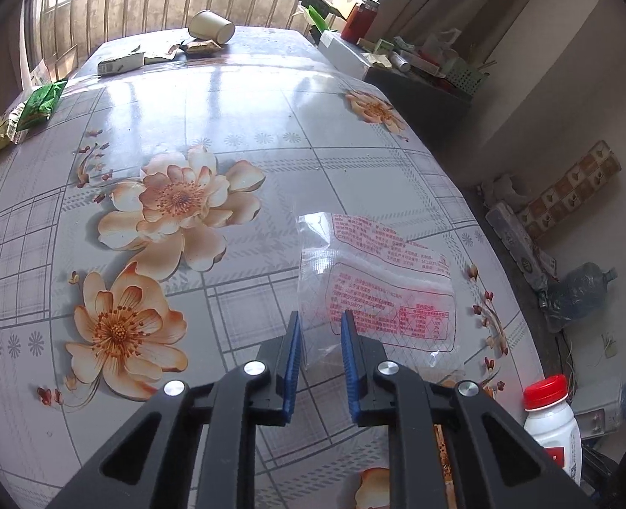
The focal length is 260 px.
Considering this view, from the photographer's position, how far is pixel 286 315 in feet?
0.444

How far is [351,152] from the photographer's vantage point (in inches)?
8.61

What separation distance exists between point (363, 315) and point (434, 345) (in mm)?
53

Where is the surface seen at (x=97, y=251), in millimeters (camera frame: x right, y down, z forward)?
(-127, -2, 116)

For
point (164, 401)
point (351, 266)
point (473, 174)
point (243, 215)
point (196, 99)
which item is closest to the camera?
point (164, 401)

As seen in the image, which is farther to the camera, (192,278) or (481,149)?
(481,149)

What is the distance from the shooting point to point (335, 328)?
12.2cm

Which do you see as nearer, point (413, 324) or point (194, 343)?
point (194, 343)

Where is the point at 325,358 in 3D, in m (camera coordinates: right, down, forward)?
(0.006, 0.050, 0.121)

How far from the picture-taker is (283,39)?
0.472 meters

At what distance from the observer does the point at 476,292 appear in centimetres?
18.4

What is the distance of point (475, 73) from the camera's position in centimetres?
71.0

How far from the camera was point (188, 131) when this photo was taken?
17.9 centimetres

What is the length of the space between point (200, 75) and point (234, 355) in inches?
11.32

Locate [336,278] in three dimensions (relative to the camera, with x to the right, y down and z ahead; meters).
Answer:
(0.012, 0.012, 0.130)

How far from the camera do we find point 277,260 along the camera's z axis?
149mm

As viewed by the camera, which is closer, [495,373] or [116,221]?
[116,221]

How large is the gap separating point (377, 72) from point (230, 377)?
0.797m

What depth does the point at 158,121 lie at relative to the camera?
0.176 meters

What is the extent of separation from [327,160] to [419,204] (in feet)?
0.283

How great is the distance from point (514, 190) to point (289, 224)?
5.313 feet

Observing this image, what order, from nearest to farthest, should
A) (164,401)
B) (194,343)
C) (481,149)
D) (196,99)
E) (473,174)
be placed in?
(164,401)
(194,343)
(196,99)
(481,149)
(473,174)

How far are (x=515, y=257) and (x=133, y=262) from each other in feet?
4.767
